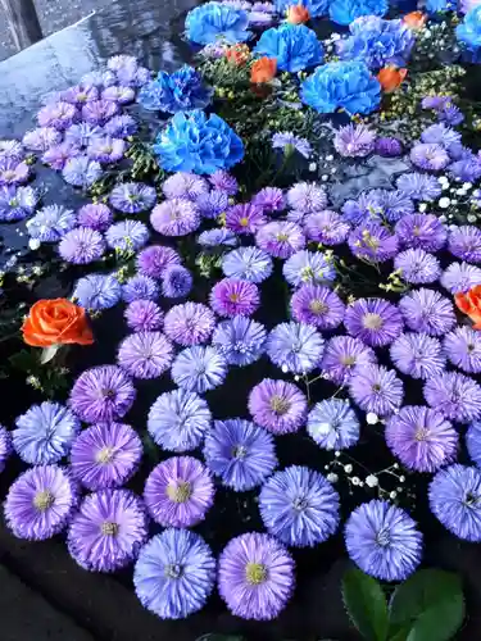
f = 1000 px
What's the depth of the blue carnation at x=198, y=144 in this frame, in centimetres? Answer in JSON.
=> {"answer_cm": 67.2}
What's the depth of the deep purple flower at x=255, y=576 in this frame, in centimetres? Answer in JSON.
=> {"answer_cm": 47.4}
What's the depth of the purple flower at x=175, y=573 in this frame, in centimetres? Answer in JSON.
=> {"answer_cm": 47.6}
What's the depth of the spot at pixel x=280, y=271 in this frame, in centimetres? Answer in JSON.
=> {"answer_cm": 62.8}
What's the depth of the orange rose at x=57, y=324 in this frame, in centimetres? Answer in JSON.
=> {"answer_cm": 54.6}
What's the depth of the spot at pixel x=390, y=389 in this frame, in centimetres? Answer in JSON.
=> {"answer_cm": 55.1}
